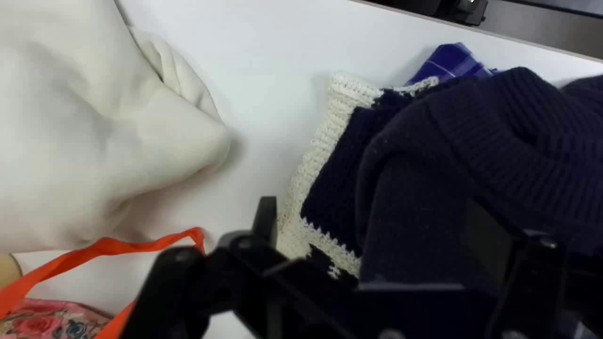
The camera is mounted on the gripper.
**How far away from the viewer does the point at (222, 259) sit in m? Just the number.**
0.113

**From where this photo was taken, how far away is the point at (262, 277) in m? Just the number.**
0.096

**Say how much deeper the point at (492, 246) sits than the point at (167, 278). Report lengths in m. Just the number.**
0.039

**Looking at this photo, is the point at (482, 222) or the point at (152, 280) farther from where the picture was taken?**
point at (482, 222)

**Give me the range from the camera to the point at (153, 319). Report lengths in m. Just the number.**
0.082

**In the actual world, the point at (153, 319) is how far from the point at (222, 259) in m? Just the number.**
0.033

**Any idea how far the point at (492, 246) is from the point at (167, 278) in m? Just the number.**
0.119

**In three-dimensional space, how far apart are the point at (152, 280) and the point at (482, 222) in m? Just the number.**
0.126

